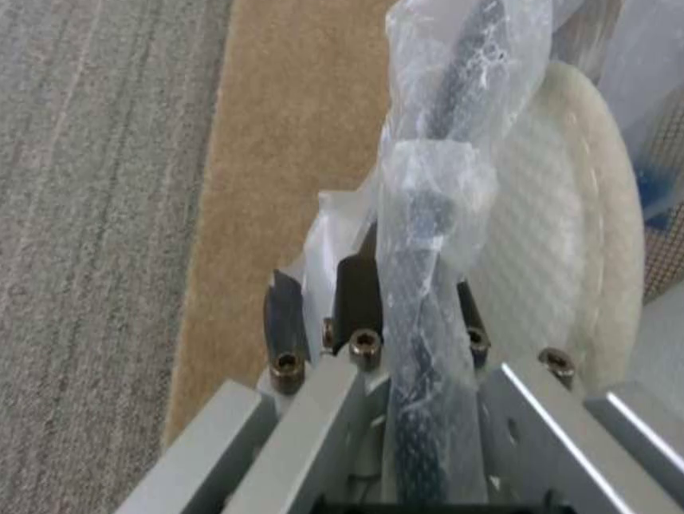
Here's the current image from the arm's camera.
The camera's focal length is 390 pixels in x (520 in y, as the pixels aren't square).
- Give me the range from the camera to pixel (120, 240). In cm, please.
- About 41.8cm
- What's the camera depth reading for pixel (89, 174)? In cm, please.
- About 43.9cm
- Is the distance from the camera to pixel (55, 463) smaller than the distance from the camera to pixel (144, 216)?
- Yes
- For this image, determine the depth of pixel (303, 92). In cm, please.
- About 50.9cm
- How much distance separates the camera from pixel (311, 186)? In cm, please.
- About 46.2cm
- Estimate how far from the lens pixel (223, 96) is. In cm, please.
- About 49.2cm
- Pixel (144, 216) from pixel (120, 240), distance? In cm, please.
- About 3.0cm
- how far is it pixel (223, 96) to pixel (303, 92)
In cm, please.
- About 10.0cm
